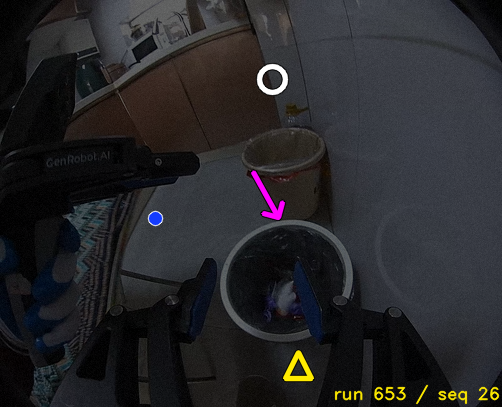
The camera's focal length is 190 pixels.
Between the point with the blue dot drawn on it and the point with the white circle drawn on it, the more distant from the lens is the point with the blue dot drawn on it.
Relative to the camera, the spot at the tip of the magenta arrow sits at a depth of 72 cm.
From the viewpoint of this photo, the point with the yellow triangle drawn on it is 39 cm away.
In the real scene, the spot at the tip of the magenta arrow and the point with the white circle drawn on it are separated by 57 cm, point to point.
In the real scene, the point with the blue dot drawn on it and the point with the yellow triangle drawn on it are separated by 96 cm, point to point.
